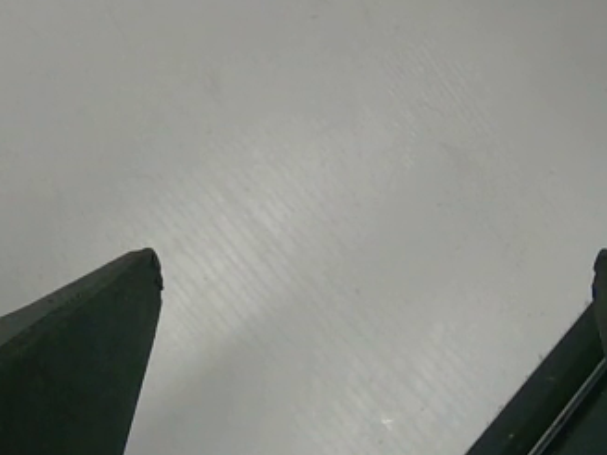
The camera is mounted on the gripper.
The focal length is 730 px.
Input: What is the true 3D distance from the point at x=119, y=398 to the point at x=39, y=65? Use cm.
Output: 24.8
Input: How far is the point at x=389, y=300 away from the point at x=8, y=106? Use cm.
Output: 20.1
Input: What's the depth of the point at x=556, y=15 in this frame? Use cm.
Output: 43.2
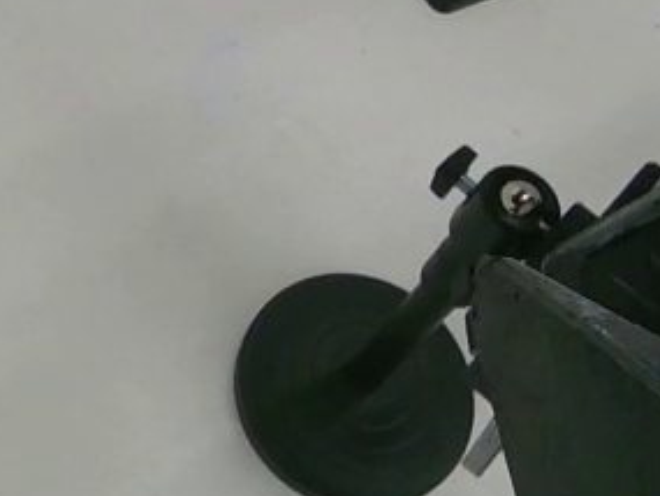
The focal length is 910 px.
Input: What is the true 3D distance from the point at x=429, y=304 to the point at x=369, y=251? Use cm.
Output: 13.6
Input: How far is the point at x=580, y=1 away from the point at x=531, y=77? Use cm.
Output: 8.5
Input: What's the depth of the point at x=66, y=460 in this frame? Use cm.
Output: 38.7
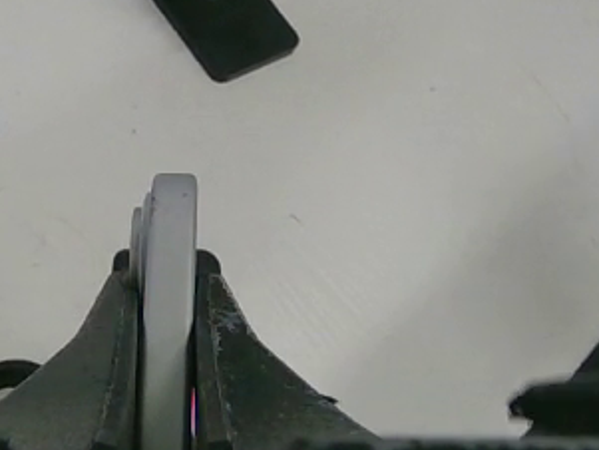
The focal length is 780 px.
Input: What is the true 3D distance from the point at x=301, y=233 to the point at x=18, y=405? Use cm.
Output: 36.1
Input: How far is the point at x=72, y=80 away from the point at x=247, y=106? Use cm.
Output: 10.5
Input: What's the depth of the point at x=528, y=144 in this frame? Use cm.
Output: 54.9
